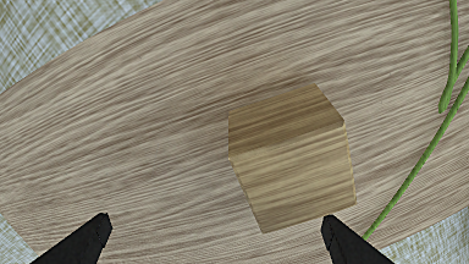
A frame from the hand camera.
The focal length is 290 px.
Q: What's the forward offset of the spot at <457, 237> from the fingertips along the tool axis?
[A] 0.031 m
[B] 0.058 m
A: A
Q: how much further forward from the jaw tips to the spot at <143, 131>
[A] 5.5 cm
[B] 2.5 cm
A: B
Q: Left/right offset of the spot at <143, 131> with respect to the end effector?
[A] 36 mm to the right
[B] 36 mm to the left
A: B
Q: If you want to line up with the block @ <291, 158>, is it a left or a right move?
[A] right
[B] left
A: A
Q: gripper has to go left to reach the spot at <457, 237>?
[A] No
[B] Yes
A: A
